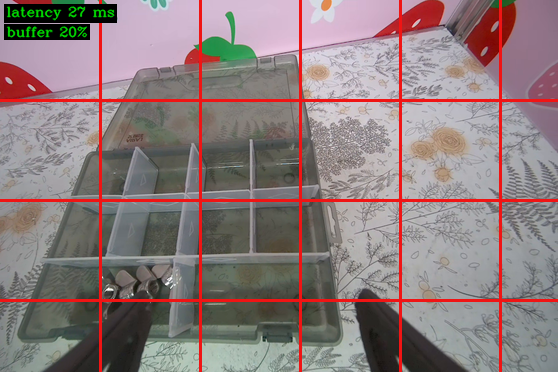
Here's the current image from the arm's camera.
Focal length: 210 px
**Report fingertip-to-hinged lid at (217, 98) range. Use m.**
0.343 m

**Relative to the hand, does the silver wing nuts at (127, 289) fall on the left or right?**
left

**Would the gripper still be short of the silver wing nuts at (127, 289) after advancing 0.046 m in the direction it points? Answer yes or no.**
yes

